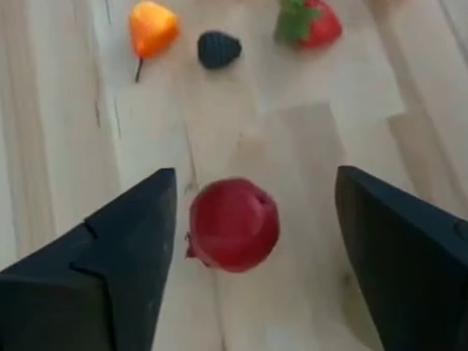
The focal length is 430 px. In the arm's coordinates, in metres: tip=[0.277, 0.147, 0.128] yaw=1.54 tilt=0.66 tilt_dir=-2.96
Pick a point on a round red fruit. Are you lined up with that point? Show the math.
Round red fruit: at (234, 226)
Going straight down, the gripper lands at: (284, 216)
Gap right in the image ≈ -0.023 m
Gap up in the image ≈ -0.007 m
Image right, in the arm's axes = (cos(yaw), sin(yaw)) = (cos(1.54), sin(1.54)) = (0.031, 1.000)
Image up, in the arm's axes = (-sin(yaw), cos(yaw)) = (-1.000, 0.031)
Move = gap right * image right + gap up * image up = -0.023 * (0.031, 1.000) + (-0.007) * (-1.000, 0.031) = (0.006, -0.023) m
Goal = tip + move = (0.277, 0.147) + (0.006, -0.023) = (0.283, 0.124) m
Length of the move = sqrt(0.006^2 + (-0.023)^2) = 0.024 m
Lined up (within 0.02 m)? 0.024 >= 0.02, so no
